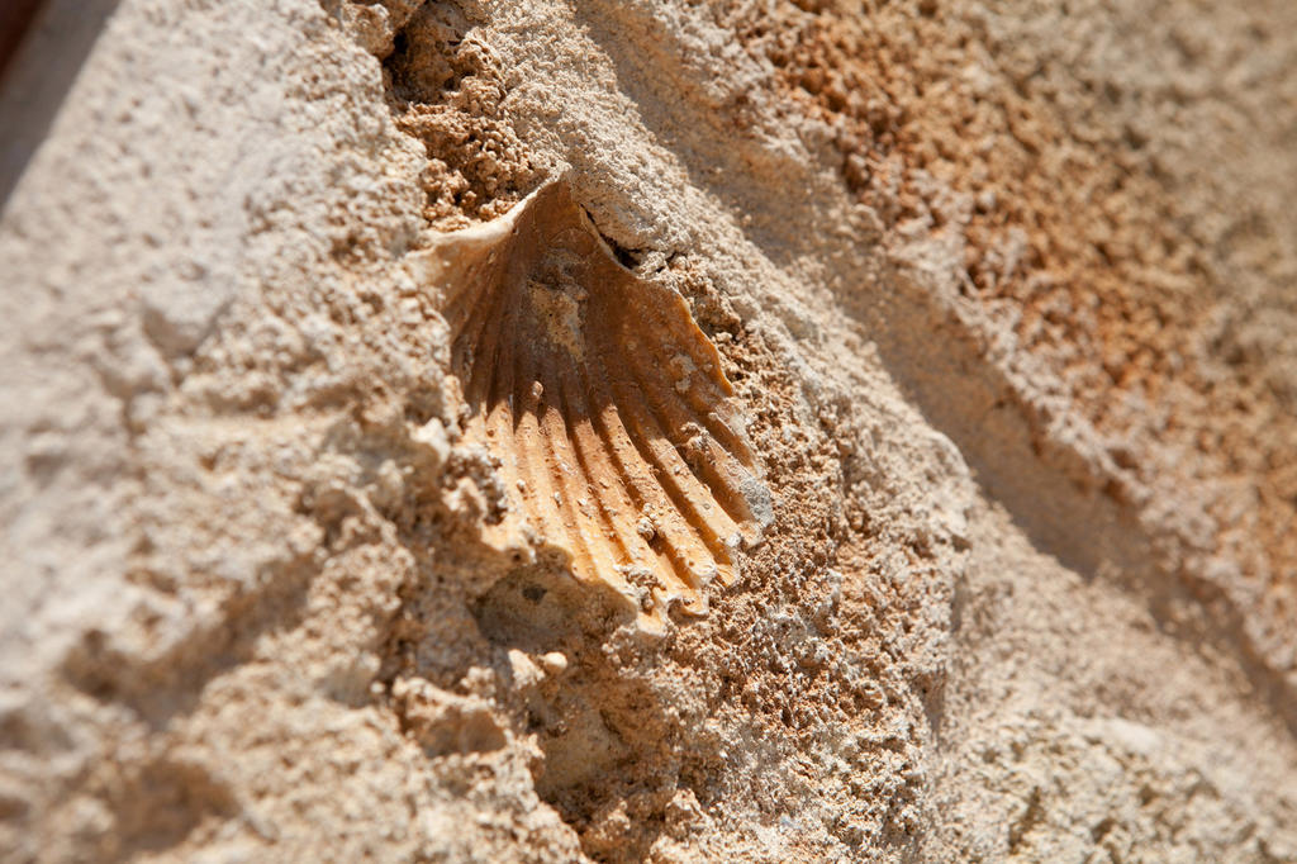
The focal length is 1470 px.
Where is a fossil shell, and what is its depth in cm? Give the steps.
Position in the image: (598, 407)
Edges: (489, 223), (703, 608)
Size in pixels = √((703 − 489)² + (608 − 223)²) = 440 px
Real size ≈ 3.6 cm
Depth = focal length × real size / size in pixels = 1470 × 3.6 / 440 = 12.0 cm
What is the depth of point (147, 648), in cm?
9.4
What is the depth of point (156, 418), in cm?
9.7
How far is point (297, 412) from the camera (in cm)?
10.2
